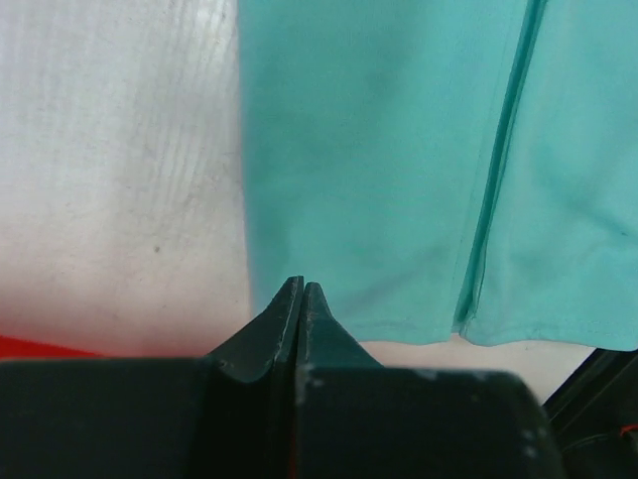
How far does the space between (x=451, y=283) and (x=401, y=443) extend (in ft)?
0.631

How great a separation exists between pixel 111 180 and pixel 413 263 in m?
0.146

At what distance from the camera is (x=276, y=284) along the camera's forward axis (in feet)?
0.656

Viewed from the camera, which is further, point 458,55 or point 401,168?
point 401,168

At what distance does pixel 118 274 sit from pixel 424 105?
0.523 feet

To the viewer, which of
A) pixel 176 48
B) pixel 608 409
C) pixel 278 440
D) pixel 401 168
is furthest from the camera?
pixel 608 409

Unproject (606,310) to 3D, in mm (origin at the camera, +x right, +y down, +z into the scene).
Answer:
(172, 42, 234)

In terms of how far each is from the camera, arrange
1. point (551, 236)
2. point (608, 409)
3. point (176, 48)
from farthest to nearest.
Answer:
point (608, 409) → point (551, 236) → point (176, 48)

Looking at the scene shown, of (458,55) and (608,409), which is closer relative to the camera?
(458,55)

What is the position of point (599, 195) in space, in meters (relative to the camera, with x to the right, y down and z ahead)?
(0.140, -0.022, 0.196)

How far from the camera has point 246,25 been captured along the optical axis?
145 millimetres

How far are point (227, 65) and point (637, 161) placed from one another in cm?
19.4

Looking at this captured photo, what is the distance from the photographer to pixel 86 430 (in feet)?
0.098

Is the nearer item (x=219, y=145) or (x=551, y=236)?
(x=219, y=145)

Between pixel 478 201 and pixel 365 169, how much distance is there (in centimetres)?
5.9

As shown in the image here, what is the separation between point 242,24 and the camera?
14.5cm

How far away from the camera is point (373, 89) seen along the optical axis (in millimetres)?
160

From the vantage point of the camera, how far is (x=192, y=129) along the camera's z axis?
16.0 centimetres

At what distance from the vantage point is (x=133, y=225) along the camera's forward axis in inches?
6.97

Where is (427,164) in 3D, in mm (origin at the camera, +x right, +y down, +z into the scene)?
(49, -33, 178)

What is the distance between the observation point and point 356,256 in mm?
197

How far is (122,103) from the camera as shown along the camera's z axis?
15.3cm

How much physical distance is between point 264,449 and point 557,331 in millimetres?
236
